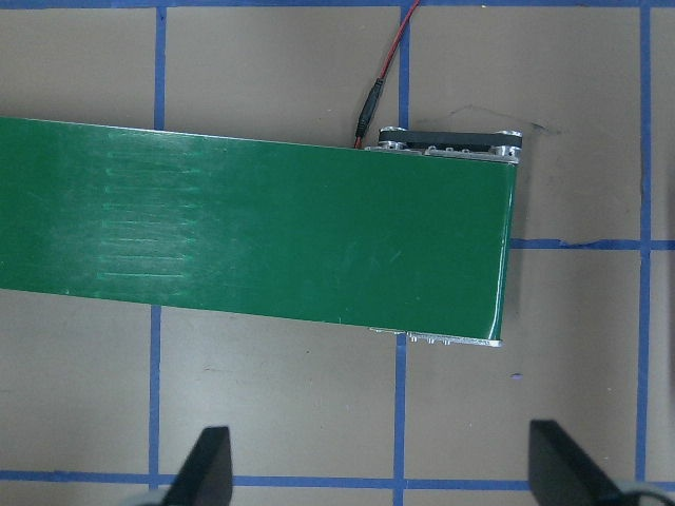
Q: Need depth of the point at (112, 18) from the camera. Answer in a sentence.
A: The point at (112, 18) is at a depth of 19.0 inches.
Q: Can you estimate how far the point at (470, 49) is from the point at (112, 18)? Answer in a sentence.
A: The estimated distance from the point at (470, 49) to the point at (112, 18) is 14.1 inches.
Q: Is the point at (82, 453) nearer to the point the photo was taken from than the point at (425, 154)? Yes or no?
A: No.
